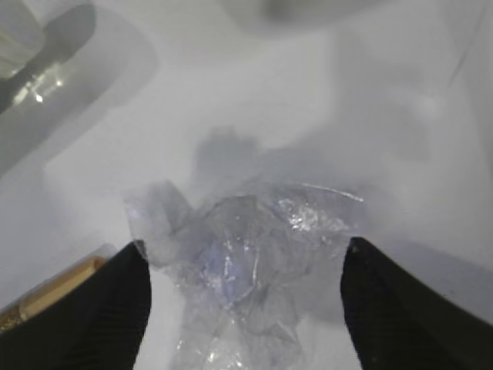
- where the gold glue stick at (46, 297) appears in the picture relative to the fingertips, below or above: below
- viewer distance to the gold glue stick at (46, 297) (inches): 5.5
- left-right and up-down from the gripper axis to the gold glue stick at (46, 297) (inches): 2.9 to the left, 1.1 down
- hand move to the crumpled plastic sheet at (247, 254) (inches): 0.0 to the right, 0.2 down, 0.1 forward
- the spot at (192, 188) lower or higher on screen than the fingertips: higher
